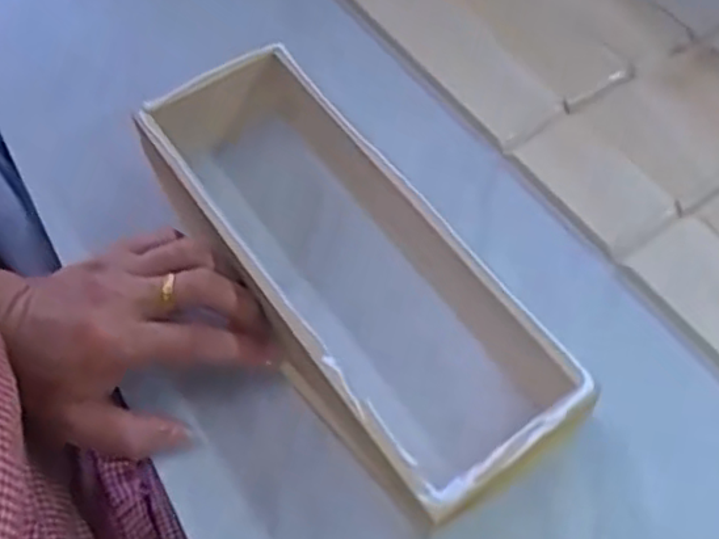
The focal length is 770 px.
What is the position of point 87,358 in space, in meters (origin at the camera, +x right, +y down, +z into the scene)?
(-0.135, 0.044, 0.384)

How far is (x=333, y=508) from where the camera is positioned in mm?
386

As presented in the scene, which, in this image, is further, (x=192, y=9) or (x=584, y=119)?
(x=192, y=9)

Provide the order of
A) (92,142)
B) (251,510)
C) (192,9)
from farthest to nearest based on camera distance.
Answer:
(192,9), (92,142), (251,510)

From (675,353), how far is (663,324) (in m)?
0.018

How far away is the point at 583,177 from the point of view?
0.484 metres

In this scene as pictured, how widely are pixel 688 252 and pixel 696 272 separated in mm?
13

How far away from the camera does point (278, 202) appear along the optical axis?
47.8 centimetres

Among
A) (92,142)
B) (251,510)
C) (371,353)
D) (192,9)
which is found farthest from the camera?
(192,9)

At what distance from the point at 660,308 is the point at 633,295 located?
1.6 cm

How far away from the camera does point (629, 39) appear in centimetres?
56.0

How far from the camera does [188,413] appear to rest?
40.1 centimetres

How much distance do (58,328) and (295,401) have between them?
126 millimetres

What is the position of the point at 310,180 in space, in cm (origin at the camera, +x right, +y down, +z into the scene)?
(-3.1, -5.5, 48.0)

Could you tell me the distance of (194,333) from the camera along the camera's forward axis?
391mm

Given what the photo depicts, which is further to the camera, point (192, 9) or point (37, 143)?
point (192, 9)

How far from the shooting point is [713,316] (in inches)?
17.43

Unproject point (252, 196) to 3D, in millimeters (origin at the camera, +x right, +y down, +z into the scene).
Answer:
(-67, -46, 482)

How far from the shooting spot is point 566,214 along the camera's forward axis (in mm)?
469

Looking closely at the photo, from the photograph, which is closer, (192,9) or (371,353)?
(371,353)

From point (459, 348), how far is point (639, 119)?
0.207 meters

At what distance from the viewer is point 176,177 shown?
42.0cm

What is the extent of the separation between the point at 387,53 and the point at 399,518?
312 mm
